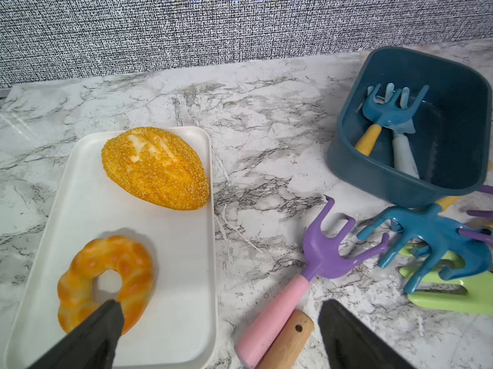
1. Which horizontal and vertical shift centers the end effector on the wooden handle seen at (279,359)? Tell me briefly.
You'd go 6 centimeters right and 13 centimeters down.
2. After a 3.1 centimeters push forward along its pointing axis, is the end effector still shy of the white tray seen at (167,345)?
Yes
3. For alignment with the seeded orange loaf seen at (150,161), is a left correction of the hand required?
Yes
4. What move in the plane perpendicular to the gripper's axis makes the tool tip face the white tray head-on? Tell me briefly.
Roughly 5 centimeters left and 15 centimeters down.
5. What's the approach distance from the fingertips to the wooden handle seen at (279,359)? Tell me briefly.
About 5 centimeters.
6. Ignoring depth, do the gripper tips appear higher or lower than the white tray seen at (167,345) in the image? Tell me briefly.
The gripper tips are higher in the image.
